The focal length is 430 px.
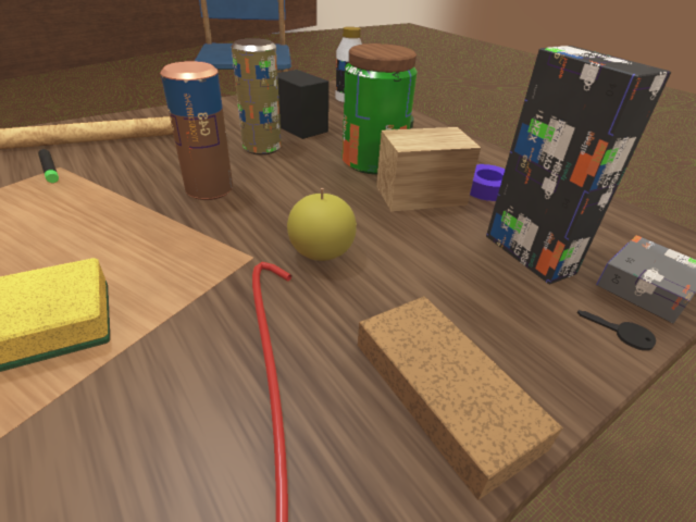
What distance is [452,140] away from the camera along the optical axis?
18.39 inches

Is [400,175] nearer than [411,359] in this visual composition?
No

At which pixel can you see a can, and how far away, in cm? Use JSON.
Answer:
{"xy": [198, 128], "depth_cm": 42.9}

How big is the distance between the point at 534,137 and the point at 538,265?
0.372 feet

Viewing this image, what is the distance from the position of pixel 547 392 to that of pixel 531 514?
2.608ft

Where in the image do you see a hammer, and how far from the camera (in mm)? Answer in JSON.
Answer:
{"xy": [84, 132], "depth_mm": 575}

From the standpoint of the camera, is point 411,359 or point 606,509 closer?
point 411,359

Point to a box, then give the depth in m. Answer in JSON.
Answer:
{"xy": [570, 154], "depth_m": 0.337}

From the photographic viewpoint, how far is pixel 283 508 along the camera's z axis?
0.223 meters

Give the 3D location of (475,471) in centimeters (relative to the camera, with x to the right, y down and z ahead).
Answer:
(6.8, 11.2, 23.0)

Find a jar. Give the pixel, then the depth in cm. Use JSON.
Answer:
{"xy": [375, 100], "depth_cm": 48.9}

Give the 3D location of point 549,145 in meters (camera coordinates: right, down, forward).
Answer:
(0.164, -0.094, 0.351)

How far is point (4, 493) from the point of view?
0.230m

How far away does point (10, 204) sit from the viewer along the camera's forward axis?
457 mm

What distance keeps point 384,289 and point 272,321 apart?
100 mm

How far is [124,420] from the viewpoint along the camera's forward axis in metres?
0.266

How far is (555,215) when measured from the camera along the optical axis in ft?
1.193

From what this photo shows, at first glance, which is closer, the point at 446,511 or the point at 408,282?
the point at 446,511

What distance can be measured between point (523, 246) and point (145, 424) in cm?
34.0

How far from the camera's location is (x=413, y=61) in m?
0.486

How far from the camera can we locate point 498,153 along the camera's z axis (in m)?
0.620
